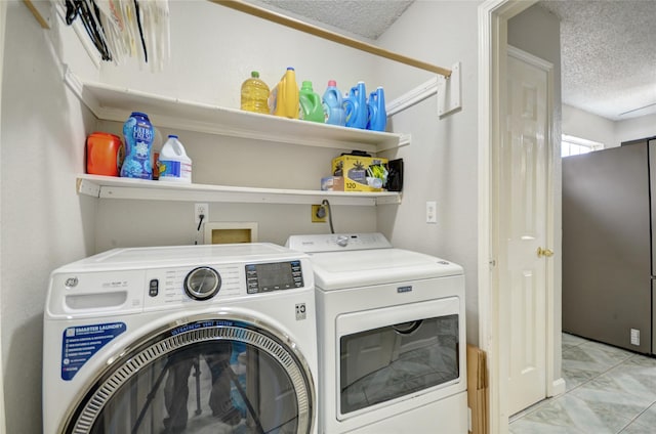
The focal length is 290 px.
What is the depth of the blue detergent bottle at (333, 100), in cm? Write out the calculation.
Opposite edges: (329, 80), (336, 125)
Actual span ~ 27.4 cm
Span in pixels = sqrt((336 - 329)**2 + (125 - 80)**2) = 46 px
Depth = focal length * actual span / span in pixels = 290 * 27.4 / 46 = 172.7 cm
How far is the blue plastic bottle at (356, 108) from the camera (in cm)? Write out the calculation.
Opposite edges: (358, 82), (362, 129)
Actual span ~ 28.8 cm
Span in pixels = sqrt((362 - 358)**2 + (129 - 82)**2) = 47 px
Depth = focal length * actual span / span in pixels = 290 * 28.8 / 47 = 177.7 cm
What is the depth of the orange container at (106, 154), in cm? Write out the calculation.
Opposite edges: (104, 132), (104, 175)
Actual span ~ 18.2 cm
Span in pixels = 175 - 132 = 43 px
Depth = focal length * actual span / span in pixels = 290 * 18.2 / 43 = 122.7 cm
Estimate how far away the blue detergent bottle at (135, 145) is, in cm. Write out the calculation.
Opposite edges: (140, 112), (136, 178)
Actual span ~ 28.7 cm
Span in pixels = sqrt((140 - 136)**2 + (178 - 112)**2) = 66 px
Depth = focal length * actual span / span in pixels = 290 * 28.7 / 66 = 126.1 cm
